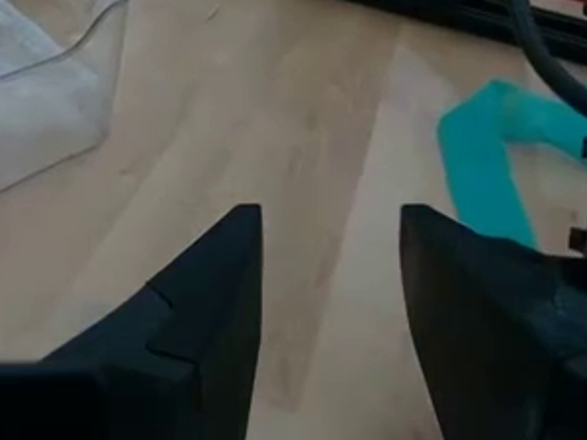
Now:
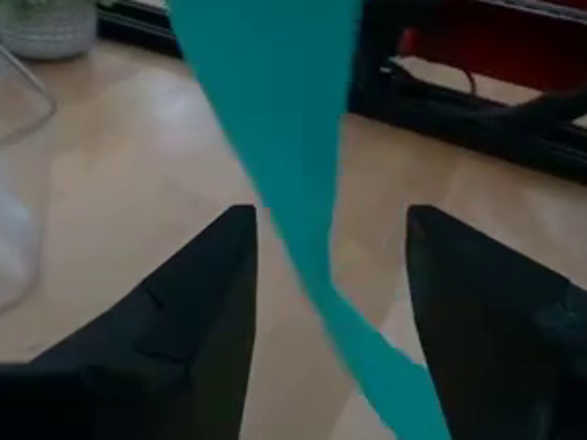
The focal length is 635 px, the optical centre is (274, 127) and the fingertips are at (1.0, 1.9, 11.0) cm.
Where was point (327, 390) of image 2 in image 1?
[332, 198]
